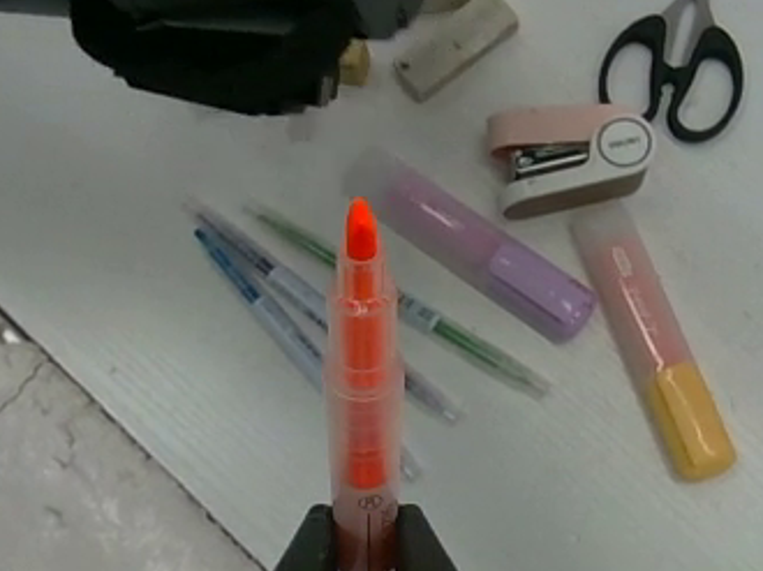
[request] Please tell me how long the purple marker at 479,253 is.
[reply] around 119 millimetres
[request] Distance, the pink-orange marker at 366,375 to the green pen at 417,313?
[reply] around 271 millimetres
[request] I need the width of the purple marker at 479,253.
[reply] around 25 millimetres
